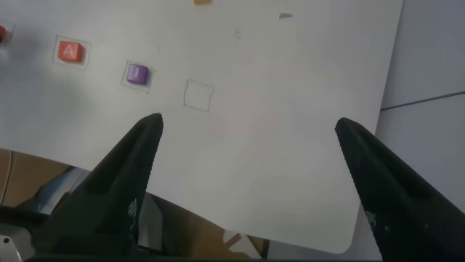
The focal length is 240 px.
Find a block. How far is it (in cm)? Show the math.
Position in the image: (70, 48)
Edges: (69, 62), (72, 41)
Span in the image = √((72 - 69)² + (62 - 41)²) = 21 px
True span ≈ 3.5 cm
Distance = focal length × true span / span in the image = 240 × 3.5 / 21 = 40.0 cm
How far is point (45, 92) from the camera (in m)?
0.394
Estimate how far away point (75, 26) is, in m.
0.405
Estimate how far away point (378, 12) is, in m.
0.493
